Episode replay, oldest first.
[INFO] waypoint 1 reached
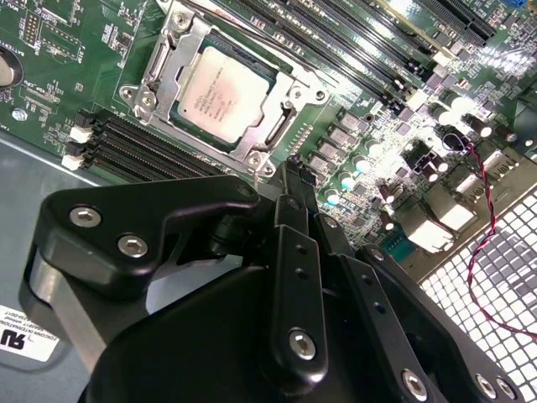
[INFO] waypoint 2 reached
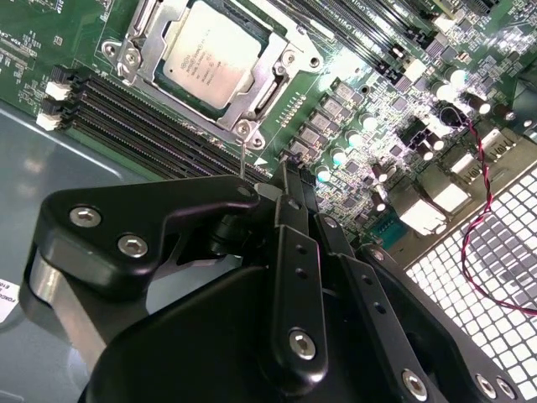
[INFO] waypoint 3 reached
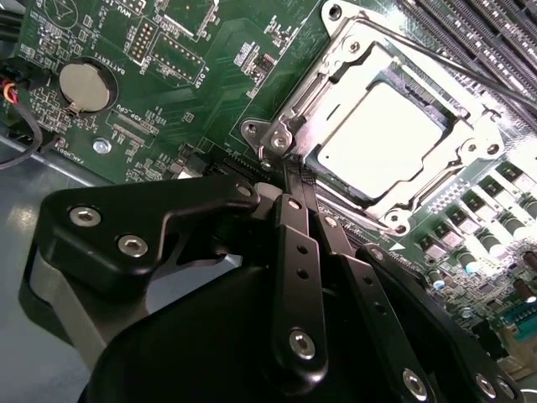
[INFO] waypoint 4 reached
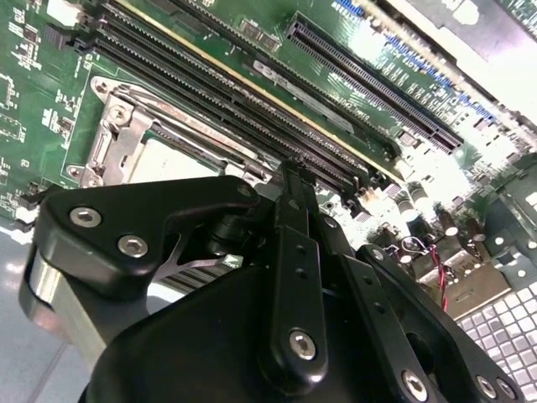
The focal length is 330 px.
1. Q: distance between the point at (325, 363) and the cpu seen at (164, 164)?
Just about 12.8 centimetres.
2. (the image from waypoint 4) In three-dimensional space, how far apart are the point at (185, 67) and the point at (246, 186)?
Roughly 6.1 centimetres.
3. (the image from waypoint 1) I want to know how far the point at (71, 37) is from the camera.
The point at (71, 37) sits about 17.4 centimetres away.
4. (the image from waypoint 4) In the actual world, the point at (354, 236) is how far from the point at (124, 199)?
The distance is about 14.2 centimetres.
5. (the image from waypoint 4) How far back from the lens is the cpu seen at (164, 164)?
16.4 centimetres.
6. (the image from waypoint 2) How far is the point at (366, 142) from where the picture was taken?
About 20.1 centimetres.
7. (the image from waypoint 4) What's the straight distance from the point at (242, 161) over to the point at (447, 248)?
Roughly 12.2 centimetres.
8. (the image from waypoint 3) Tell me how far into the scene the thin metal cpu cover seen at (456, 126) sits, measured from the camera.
Looks like 13.7 centimetres.
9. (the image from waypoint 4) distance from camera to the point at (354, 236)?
It's about 19.4 centimetres away.
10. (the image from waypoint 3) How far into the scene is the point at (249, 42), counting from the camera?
12.9 centimetres from the camera.
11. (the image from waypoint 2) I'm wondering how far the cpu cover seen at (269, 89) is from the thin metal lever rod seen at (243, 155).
They're about 4.4 centimetres apart.
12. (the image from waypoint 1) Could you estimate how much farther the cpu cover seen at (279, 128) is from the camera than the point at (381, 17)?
About 3.2 centimetres.
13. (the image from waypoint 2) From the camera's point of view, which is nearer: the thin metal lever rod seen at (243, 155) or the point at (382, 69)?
That would be the point at (382, 69).
